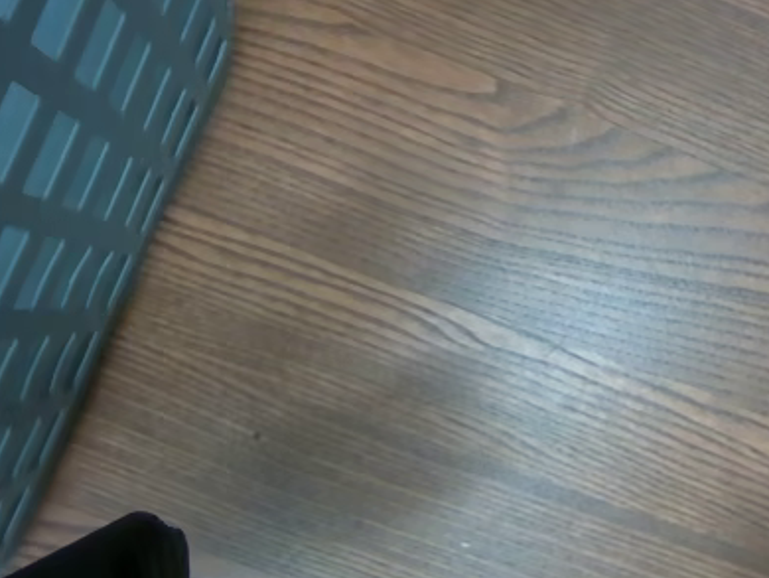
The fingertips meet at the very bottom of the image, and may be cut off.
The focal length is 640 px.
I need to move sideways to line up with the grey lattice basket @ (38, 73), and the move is 11.7 centimetres to the left.
